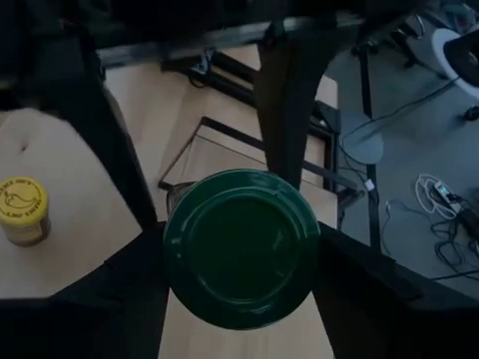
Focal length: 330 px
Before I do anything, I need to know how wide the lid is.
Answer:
4.3 cm
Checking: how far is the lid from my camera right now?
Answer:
8.8 cm
